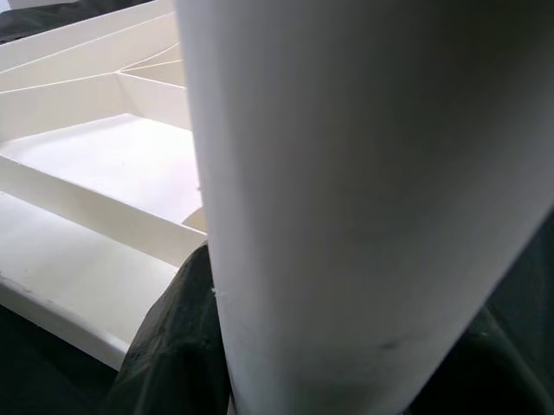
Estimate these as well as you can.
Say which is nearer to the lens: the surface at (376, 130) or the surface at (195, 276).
surface at (376, 130)
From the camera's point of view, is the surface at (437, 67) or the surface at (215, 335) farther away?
surface at (215, 335)
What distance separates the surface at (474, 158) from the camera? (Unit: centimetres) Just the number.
4.5
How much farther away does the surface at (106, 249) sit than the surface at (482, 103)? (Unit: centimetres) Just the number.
12.8
